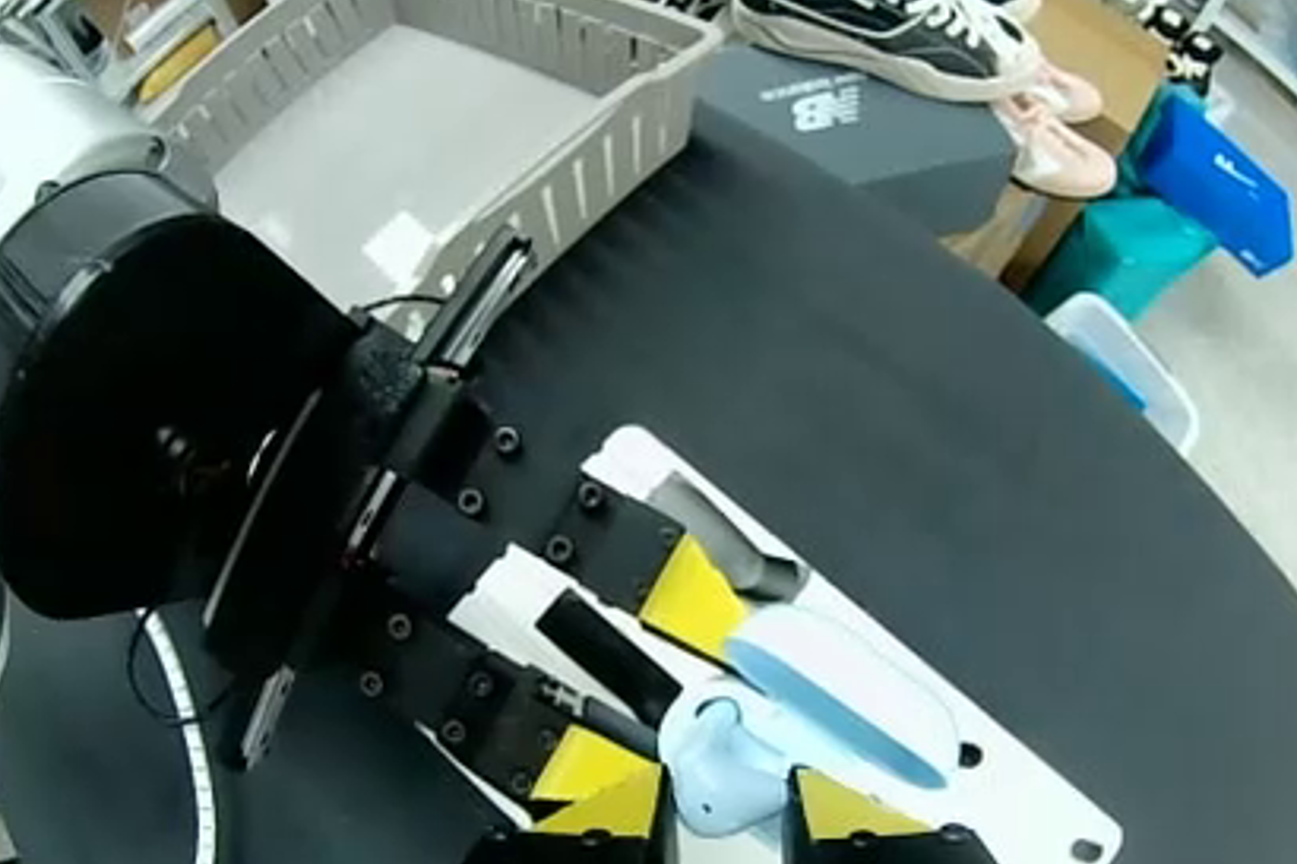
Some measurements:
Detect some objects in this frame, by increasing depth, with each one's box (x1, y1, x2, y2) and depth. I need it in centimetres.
1. dark gray shoe box: [699, 44, 1015, 237], 50.8 cm
2. pink shoe: [993, 89, 1117, 199], 60.4 cm
3. pink shoe: [1028, 60, 1104, 123], 63.7 cm
4. white plastic bin: [1044, 291, 1199, 456], 96.8 cm

